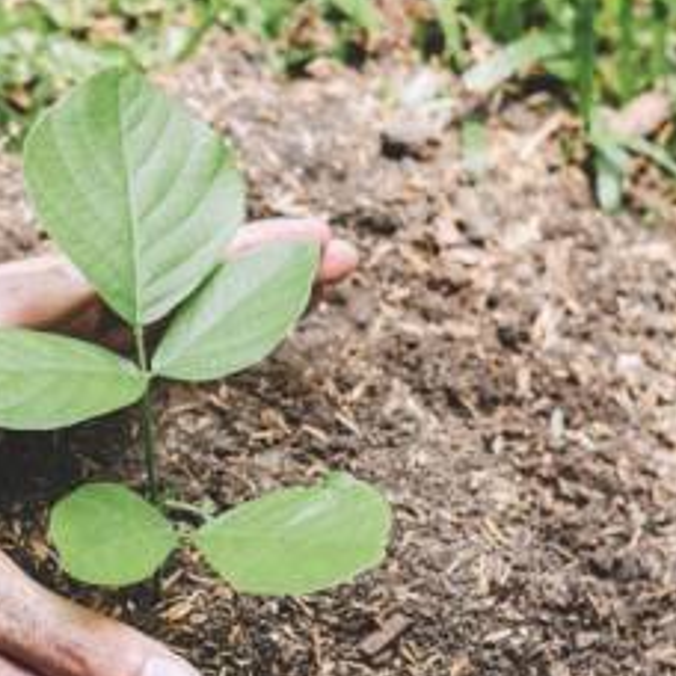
Prompt: How far from the camera would you say the small plant in grass near (214, 330) is? Tell me briefly.
Response: In camera coordinates, the small plant in grass near (214, 330) has a depth of 0.613 m.

